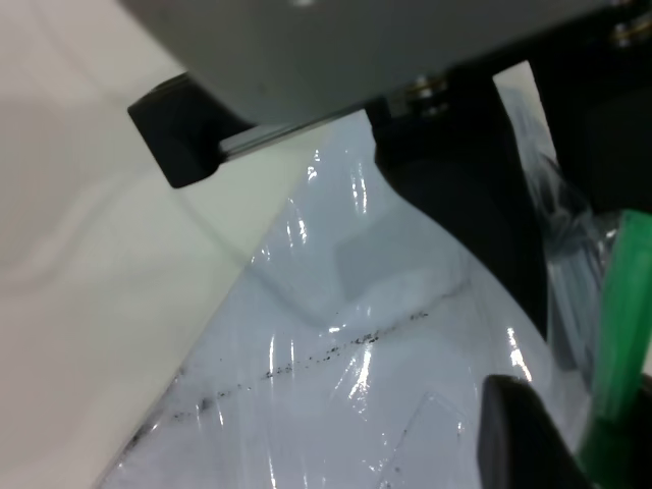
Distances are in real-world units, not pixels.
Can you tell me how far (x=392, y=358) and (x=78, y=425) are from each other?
0.158 m

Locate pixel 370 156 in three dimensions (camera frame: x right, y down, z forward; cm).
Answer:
(2.4, -4.6, 30.4)

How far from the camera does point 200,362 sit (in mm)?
298

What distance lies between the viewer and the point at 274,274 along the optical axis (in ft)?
0.985

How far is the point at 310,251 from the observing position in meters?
0.299

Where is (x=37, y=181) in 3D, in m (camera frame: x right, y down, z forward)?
(-0.160, -0.038, 0.353)

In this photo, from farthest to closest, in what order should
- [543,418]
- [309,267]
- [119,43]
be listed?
[119,43]
[309,267]
[543,418]

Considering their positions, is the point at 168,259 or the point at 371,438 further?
the point at 168,259

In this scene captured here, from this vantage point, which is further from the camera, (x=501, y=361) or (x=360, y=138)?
(x=360, y=138)

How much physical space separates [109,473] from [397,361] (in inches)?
5.75

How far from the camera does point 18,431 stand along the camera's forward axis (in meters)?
0.313

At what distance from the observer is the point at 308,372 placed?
0.928 ft

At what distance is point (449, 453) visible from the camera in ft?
0.849

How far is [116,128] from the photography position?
348 mm

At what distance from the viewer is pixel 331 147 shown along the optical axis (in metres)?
0.311

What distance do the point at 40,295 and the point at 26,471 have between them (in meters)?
0.088

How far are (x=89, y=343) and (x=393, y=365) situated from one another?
0.509 ft

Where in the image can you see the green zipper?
[621, 326]
